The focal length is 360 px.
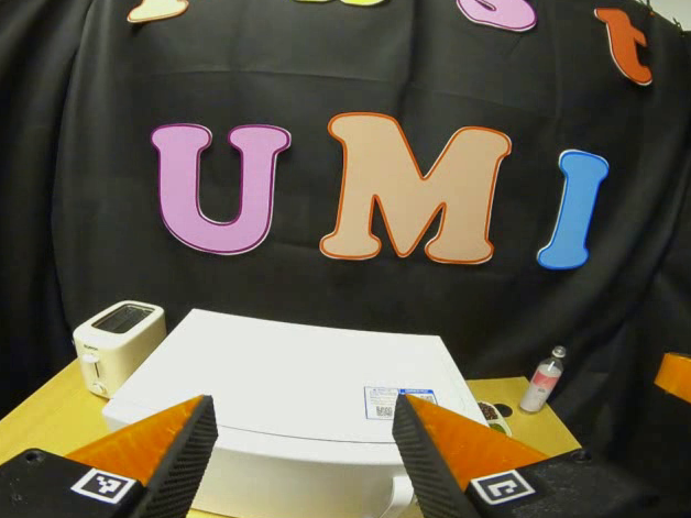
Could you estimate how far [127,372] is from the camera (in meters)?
0.54

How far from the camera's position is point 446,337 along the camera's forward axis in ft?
2.34

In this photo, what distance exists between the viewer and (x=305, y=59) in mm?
583

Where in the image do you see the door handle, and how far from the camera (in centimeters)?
(394, 507), 25.2 centimeters

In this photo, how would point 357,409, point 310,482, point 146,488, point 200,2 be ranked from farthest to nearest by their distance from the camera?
point 200,2 → point 357,409 → point 310,482 → point 146,488

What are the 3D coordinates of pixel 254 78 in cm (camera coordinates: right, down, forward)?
(-17.2, -40.7, 59.6)

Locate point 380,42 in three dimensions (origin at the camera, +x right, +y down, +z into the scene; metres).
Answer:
(0.082, -0.485, 0.573)

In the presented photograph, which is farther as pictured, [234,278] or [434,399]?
[234,278]

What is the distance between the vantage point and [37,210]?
0.60 meters

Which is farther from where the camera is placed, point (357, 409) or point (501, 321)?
point (501, 321)

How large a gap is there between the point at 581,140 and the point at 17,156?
1254 mm

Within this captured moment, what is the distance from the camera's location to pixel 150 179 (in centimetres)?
65.0

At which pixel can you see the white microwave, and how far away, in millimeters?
(287, 394), 340 millimeters

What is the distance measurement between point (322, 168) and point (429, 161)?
20.0 centimetres

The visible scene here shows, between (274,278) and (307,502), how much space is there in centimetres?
48.5

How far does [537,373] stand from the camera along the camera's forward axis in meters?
0.62

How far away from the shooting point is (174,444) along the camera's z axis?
0.09 m

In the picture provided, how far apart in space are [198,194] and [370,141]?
0.36 meters

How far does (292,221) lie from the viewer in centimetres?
66.4
